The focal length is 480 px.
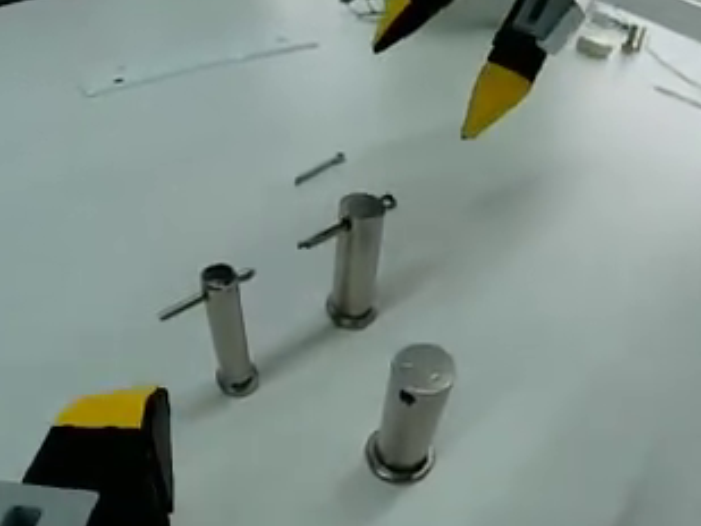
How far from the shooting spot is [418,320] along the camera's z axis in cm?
24.0

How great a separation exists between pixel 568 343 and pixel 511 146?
8.74 inches

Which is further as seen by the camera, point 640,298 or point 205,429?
point 640,298

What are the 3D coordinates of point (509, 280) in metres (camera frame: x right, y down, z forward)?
(0.091, 0.011, 0.268)

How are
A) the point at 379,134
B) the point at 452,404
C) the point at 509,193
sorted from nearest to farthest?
the point at 452,404 < the point at 509,193 < the point at 379,134

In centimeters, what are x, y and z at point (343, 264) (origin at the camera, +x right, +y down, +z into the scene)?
(-0.3, 0.1, 21.1)

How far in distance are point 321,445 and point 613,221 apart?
273 millimetres

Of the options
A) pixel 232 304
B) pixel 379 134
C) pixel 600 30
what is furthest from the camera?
pixel 600 30

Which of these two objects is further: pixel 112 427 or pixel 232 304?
pixel 232 304

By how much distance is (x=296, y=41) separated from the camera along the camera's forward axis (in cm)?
55.3

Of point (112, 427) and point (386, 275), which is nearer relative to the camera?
point (112, 427)

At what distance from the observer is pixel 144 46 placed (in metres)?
0.499

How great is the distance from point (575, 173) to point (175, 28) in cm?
53.1

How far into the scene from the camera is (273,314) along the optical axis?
0.772 ft

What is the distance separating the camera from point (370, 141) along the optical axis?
37.6cm

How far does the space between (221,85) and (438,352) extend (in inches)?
15.02

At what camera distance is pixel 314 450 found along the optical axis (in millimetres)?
184

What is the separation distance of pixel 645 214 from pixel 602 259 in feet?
0.306

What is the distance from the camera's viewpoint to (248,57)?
49.6cm

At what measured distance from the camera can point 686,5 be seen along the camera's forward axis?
159.4cm

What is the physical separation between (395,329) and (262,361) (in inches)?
2.64

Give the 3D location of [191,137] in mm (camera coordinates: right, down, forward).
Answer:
(-127, -93, 352)

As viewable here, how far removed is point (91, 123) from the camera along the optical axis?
1.156 feet
